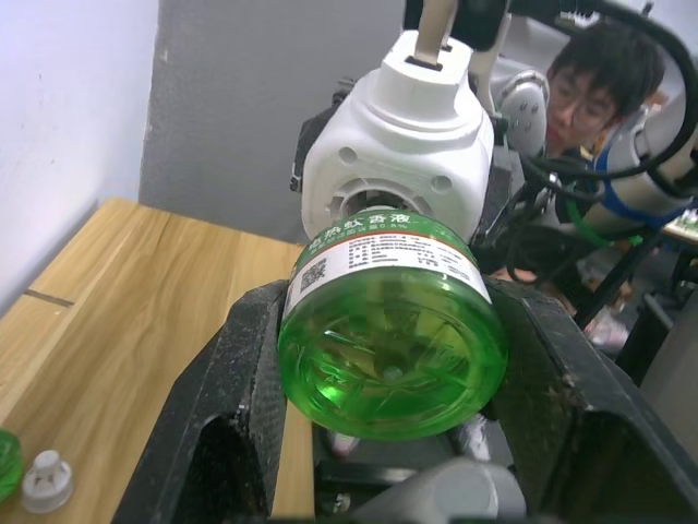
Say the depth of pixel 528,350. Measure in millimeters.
70
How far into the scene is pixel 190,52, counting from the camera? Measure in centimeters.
67.6
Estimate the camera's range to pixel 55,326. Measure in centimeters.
39.1
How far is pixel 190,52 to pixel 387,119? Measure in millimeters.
687
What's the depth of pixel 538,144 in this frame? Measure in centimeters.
26.7
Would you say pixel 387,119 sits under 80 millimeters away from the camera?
no
